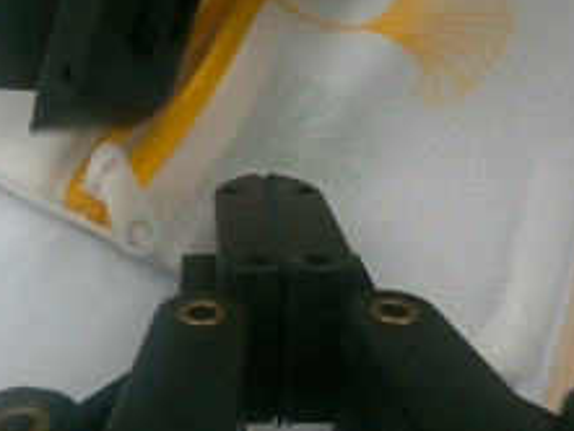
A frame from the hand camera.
Operator: What depth would a depth sensor at the camera report for the surface at x=507, y=346? No need to be exact.
Robot: 109 millimeters
Operator: Hey, which is nearer the camera, the surface at x=250, y=214 or the surface at x=266, y=94?
Robot: the surface at x=250, y=214
Operator: Let me know the depth of the surface at x=193, y=289. No need to be exact.
Robot: 72 millimeters
Operator: Could you estimate how far the surface at x=346, y=369 is from the camera? No need to be exact.
Robot: 64 millimeters
Operator: Find the depth of the surface at x=468, y=107. No need to be exact.
Robot: 138 millimeters
